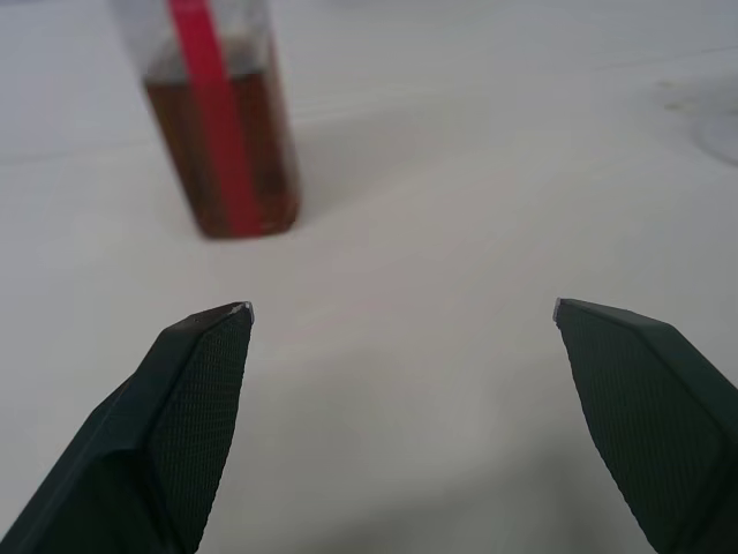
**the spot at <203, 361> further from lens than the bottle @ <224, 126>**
Nope

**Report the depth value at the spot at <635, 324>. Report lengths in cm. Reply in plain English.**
The distance from the camera to the spot at <635, 324> is 7.7 cm.

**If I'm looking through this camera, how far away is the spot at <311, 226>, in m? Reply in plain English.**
Seen from the camera, the spot at <311, 226> lies at a depth of 0.221 m.

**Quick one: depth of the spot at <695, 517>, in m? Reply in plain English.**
The depth of the spot at <695, 517> is 0.062 m.

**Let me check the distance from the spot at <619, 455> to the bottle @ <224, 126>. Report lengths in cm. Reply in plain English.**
The estimated distance from the bottle @ <224, 126> to the spot at <619, 455> is 16.5 cm.

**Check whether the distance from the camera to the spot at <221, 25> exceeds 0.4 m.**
Nope

